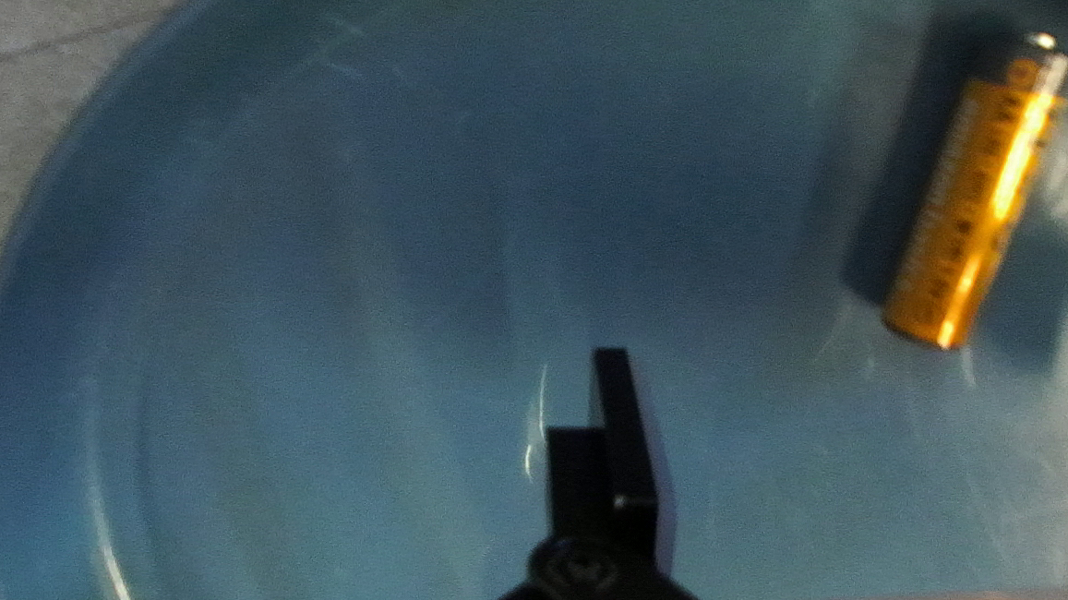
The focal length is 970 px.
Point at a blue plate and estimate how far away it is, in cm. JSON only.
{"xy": [529, 129], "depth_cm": 16.5}
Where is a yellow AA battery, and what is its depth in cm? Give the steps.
Location: (984, 171)
Endpoints: (922, 340), (1035, 34)
Apparent size = √((1035 − 922)² + (340 − 34)²) = 326 px
True size ≈ 5.0 cm
Depth = focal length × true size / apparent size = 970 × 5.0 / 326 = 14.9 cm
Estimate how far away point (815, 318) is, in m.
0.172
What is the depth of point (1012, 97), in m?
0.143
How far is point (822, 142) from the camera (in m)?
0.160
